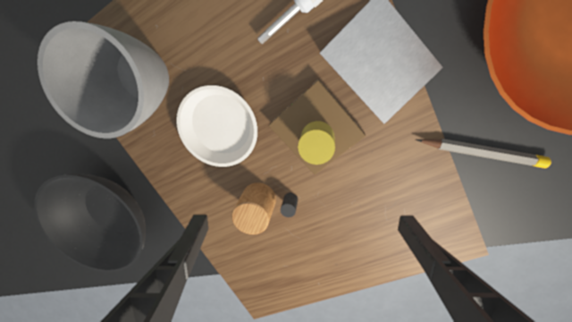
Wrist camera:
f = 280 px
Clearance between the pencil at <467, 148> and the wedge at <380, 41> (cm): 3.5
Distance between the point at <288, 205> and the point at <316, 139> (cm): 8.3
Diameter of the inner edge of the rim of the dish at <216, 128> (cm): 7.4
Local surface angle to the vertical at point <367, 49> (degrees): 74
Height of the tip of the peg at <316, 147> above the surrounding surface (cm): 2.8
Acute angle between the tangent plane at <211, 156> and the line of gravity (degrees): 33
